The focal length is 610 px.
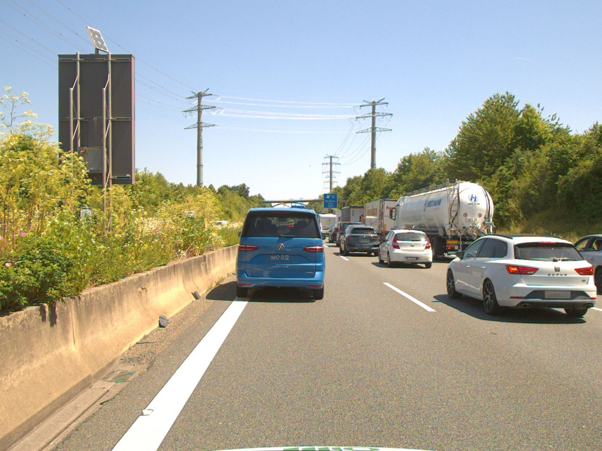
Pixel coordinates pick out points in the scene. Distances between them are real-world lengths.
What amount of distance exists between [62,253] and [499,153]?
206 ft

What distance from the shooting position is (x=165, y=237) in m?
13.4

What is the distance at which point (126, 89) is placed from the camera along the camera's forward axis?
1023 centimetres

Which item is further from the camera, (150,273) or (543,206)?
(543,206)

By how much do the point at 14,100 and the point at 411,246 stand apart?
20166 mm

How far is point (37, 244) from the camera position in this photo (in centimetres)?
549

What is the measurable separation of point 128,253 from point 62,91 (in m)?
3.39

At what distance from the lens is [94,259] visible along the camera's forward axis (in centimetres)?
724

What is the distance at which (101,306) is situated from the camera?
682cm

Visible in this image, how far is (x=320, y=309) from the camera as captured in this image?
11.5 metres

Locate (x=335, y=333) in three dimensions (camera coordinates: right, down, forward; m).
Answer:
(0.51, 1.50, 8.89)

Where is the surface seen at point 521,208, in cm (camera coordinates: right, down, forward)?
(1965, -142, 5411)

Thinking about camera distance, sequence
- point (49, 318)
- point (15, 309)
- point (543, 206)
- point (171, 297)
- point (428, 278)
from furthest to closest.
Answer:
point (543, 206) → point (428, 278) → point (171, 297) → point (49, 318) → point (15, 309)

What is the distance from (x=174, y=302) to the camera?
34.6 ft

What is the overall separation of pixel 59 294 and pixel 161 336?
9.75ft

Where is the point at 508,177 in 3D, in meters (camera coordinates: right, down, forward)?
(20.06, -4.43, 58.79)

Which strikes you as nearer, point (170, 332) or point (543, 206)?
point (170, 332)

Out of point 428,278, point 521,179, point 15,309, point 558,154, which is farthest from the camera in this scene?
point 521,179

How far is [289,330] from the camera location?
8.93 meters

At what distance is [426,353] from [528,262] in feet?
12.2

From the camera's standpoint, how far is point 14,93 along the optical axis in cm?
553

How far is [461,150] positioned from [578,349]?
6714 centimetres

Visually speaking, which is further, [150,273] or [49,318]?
[150,273]
